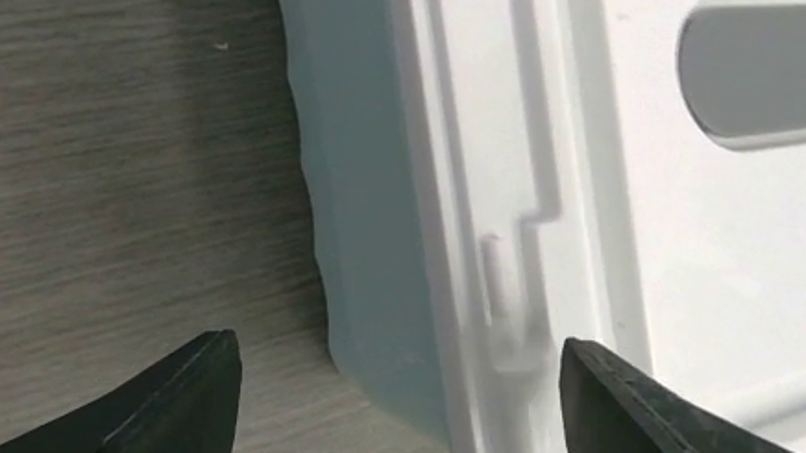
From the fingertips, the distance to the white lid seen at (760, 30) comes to 12cm.
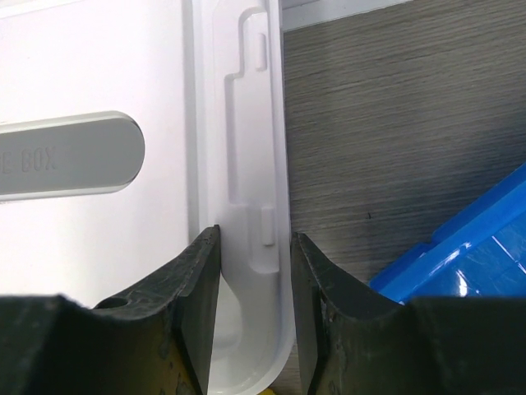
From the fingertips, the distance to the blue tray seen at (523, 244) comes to 22cm.
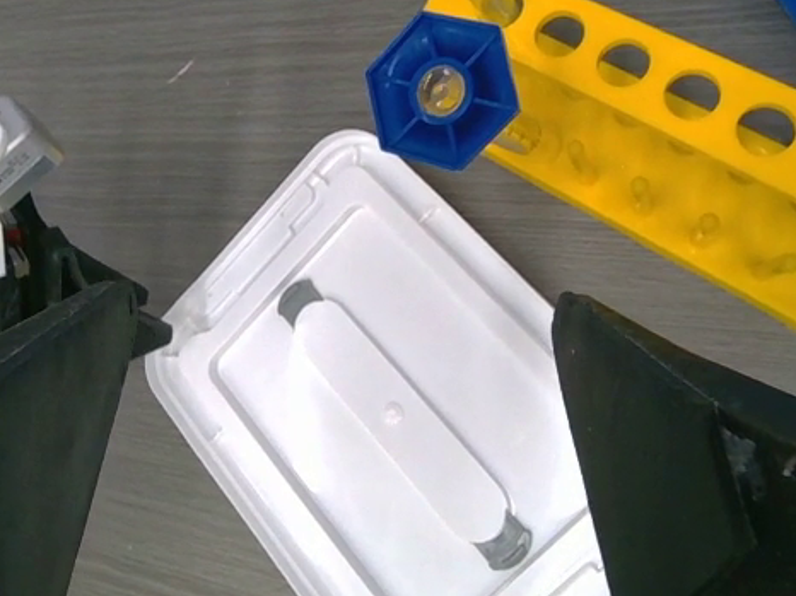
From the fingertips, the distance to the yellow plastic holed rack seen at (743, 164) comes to 22cm.
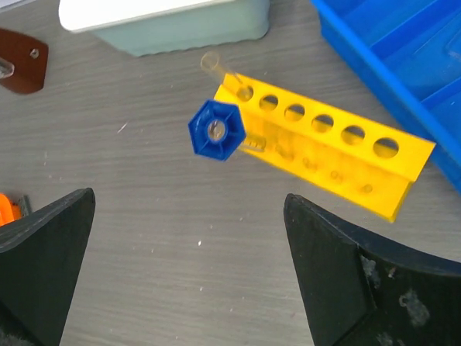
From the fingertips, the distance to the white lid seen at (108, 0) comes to 39cm.
